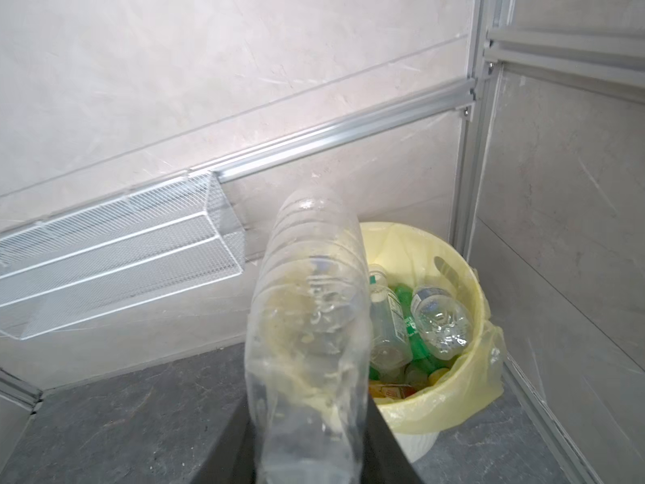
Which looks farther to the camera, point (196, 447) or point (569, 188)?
point (196, 447)

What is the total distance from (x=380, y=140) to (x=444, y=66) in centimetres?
13.1

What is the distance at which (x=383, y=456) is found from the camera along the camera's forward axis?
0.062 metres

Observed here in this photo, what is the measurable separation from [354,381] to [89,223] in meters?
0.541

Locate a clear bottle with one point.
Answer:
[310,319]

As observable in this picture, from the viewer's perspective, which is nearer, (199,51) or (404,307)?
(199,51)

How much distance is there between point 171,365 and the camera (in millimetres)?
682

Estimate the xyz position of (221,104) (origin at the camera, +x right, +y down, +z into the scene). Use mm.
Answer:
(-153, -192, 396)

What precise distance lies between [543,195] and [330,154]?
0.318 meters

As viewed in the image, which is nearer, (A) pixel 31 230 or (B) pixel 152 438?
(A) pixel 31 230

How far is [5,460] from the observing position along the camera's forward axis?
60.1 centimetres

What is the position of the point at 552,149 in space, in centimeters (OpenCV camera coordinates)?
(29.4, -11.1, 36.7)

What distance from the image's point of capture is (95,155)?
15.96 inches

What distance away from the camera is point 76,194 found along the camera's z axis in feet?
1.426

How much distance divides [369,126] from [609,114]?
0.265 m

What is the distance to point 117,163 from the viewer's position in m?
0.418

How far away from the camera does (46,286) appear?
1.296 feet

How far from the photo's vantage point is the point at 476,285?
1.054 ft
